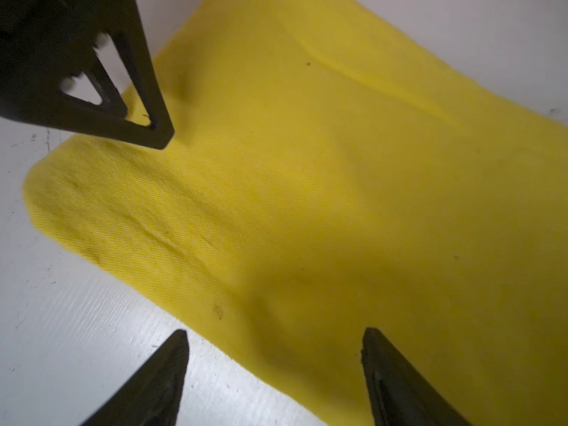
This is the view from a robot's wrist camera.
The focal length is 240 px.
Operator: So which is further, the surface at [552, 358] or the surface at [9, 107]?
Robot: I'd go with the surface at [552, 358].
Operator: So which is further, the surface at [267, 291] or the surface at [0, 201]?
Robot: The farther one is the surface at [0, 201].
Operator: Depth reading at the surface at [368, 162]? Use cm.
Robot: 16.7 centimetres.
